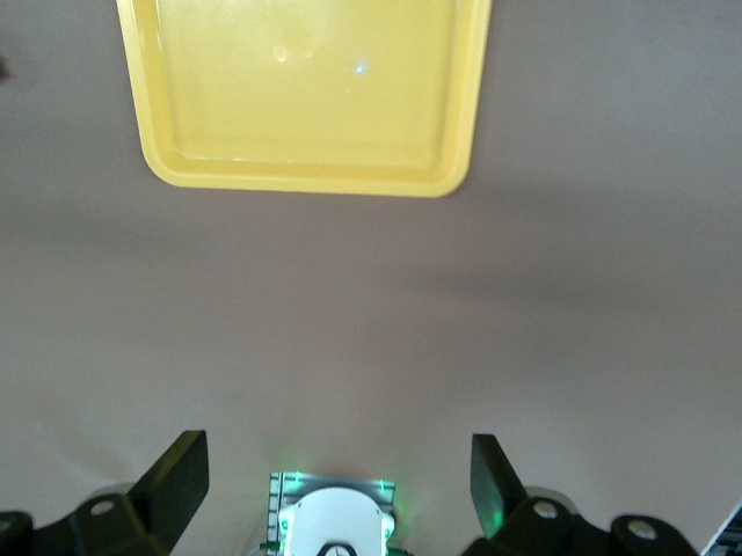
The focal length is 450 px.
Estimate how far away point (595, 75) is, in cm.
45.1
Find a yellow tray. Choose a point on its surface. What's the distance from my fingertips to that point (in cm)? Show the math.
Where the fingertips would meet: at (344, 443), depth ≈ 16.4 cm
Yellow tray: at (279, 95), depth ≈ 45.7 cm
Forward = object depth - fingertip depth = 45.7 - 16.4 = 29.3 cm
Right of the fingertips ≈ -8.5 cm
Down from the fingertips ≈ -24.9 cm
Distance = √(forward² + right² + down²) = √(29.3² + (-8.5)² + (-24.9)²) = 39.4 cm
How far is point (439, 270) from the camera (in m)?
0.55
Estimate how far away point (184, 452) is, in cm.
13.2
